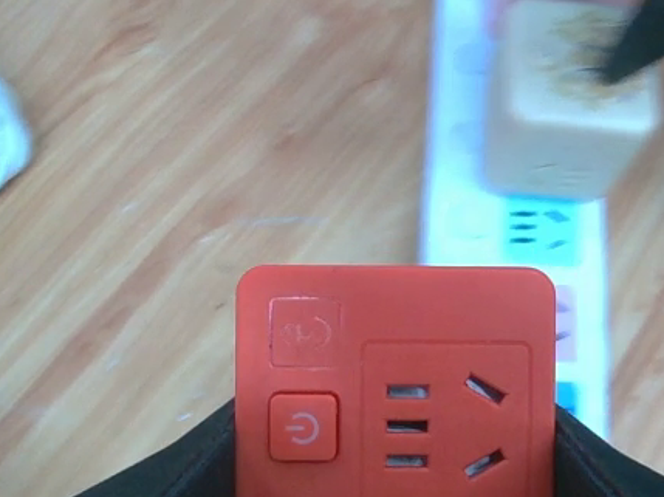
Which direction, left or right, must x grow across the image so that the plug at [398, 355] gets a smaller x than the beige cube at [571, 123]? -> Right
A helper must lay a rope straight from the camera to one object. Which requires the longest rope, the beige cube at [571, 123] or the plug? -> The beige cube
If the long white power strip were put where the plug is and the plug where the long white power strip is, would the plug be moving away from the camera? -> Yes
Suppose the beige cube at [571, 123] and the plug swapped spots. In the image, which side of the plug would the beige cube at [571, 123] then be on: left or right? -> Left
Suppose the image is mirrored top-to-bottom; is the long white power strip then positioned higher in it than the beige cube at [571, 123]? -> Yes
